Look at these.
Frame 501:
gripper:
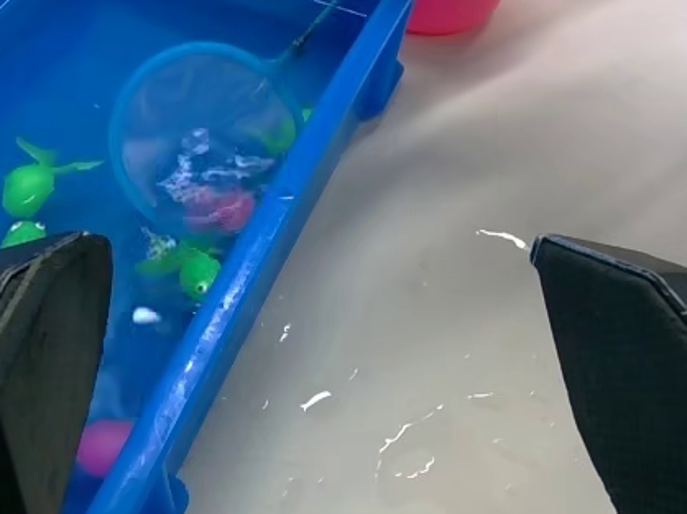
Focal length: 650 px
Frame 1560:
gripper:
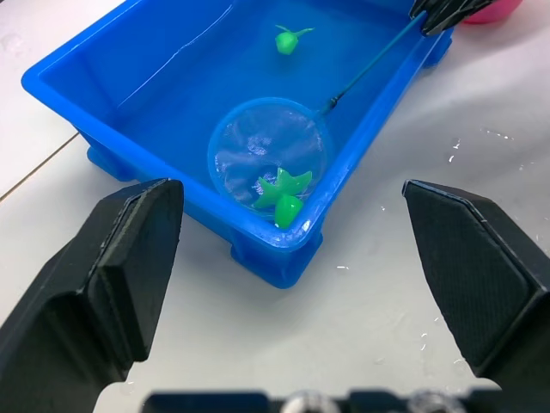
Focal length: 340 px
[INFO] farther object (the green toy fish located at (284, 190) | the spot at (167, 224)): the green toy fish located at (284, 190)
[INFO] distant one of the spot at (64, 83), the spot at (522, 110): the spot at (522, 110)
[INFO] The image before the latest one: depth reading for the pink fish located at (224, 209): 25.2 centimetres
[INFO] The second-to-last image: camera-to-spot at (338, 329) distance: 27.4 centimetres
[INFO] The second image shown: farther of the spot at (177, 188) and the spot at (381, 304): the spot at (381, 304)
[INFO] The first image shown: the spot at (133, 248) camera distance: 25.2 centimetres
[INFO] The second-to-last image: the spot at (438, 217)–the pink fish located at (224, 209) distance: 11.4 centimetres
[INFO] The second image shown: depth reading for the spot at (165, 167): 17.6 centimetres
